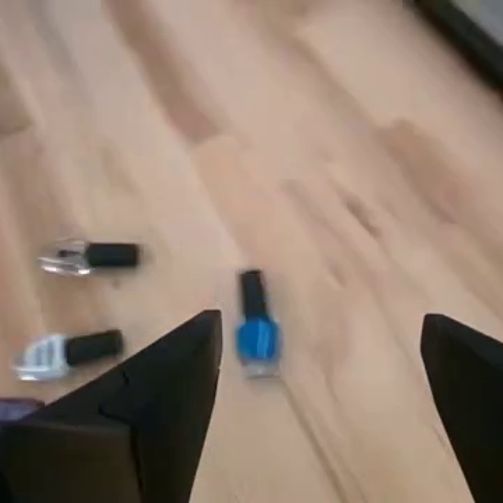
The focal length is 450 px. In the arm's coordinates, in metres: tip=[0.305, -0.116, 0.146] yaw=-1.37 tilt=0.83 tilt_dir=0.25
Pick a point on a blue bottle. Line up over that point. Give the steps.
Blue bottle: pixel (256, 333)
Going straight down, the gripper lands at: (313, 415)
Error right in the image ~ -0.031 m
Error up in the image ~ 0.041 m
Image right, in the arm's axes = (cos(yaw), sin(yaw)) = (cos(-1.37), sin(-1.37)) = (0.199, -0.980)
Image up, in the arm's axes = (-sin(yaw), cos(yaw)) = (0.980, 0.199)
Move = error right * image right + error up * image up = -0.031 * (0.199, -0.980) + 0.041 * (0.980, 0.199) = (0.034, 0.039) m
New position = tip + move = (0.305, -0.116) + (0.034, 0.039) = (0.339, -0.077) m
Distance to move = sqrt(0.034**2 + 0.039**2) = 0.052 m
Lined up before moving (within 0.02 m)? 0.052 >= 0.02, so no
